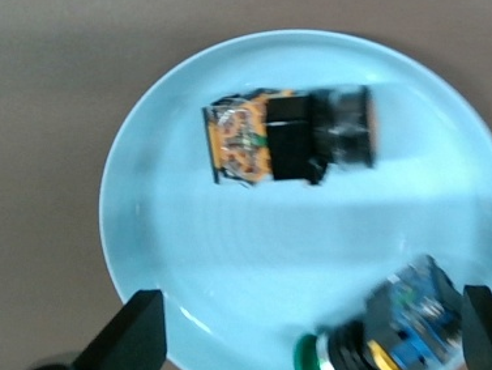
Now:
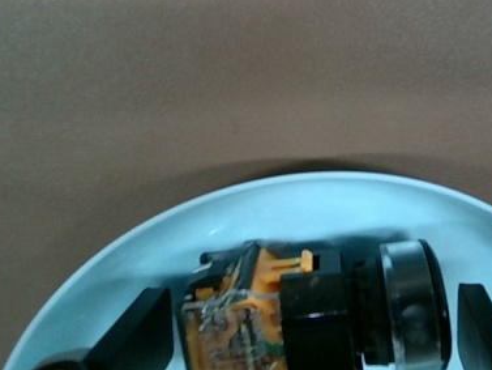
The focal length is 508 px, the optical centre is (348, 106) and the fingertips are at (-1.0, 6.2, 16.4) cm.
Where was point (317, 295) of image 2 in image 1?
[289, 109]
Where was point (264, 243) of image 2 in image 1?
[265, 89]
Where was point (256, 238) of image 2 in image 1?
[261, 87]
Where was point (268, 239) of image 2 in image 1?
[268, 88]
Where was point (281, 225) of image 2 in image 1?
[276, 76]
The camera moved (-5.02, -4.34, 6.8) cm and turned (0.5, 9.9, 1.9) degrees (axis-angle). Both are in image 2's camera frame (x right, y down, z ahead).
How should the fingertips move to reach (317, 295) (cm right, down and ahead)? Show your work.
Match in image 1: (289, 109)
Lens distortion: small
Without the rotation = (289, 109) rotated by (-0.5, -9.9, -1.9) degrees = (198, 117)
Shift in y = 117 - 295 = -178 px
Pixels from centre = 117 - 106 = 11 px
Depth = (focal length * move down - pixels from centre * move ahead) / shift = (508 * (-4.34) - 11 * 6.8) / (-178) = (-2204.72 - 74.8) / (-178) = -2279.52 / (-178) = 12.8 cm
Right of the camera = (x - centre x) * depth / focal length = (317 - 348) * 12.8 / 508 = -0.8 cm
Down from the camera = (y - centre y) * depth / focal length = (295 - 106) * 12.8 / 508 = 4.8 cm
Offset = (right, down, depth) - fingertips = (-0.8, 4.8, 12.8) - (-1.0, 6.2, 16.4) = (0.2, -1.4, -3.6) cm
Would the fingertips close on that exact spot? maybe
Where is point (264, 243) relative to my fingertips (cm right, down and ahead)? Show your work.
Match in image 1: (265, 89)
Lens distortion: small
Without the rotation = (265, 89) rotated by (-0.5, -9.9, -1.9) degrees = (171, 97)
Shift in y = 97 - 243 = -146 px
Pixels from centre = 97 - 106 = -9 px
Depth = (focal length * move down - pixels from centre * move ahead) / shift = (508 * (-4.34) - (-9) * 6.8) / (-146) = (-2204.72 - (-61.2)) / (-146) = -2143.52 / (-146) = 14.7 cm
Right of the camera = (x - centre x) * depth / focal length = (264 - 348) * 14.7 / 508 = -2.4 cm
Down from the camera = (y - centre y) * depth / focal length = (243 - 106) * 14.7 / 508 = 4.0 cm
Offset = (right, down, depth) - fingertips = (-2.4, 4.0, 14.7) - (-1.0, 6.2, 16.4) = (-1.4, -2.2, -1.7) cm
Would the fingertips close on that exact spot? no
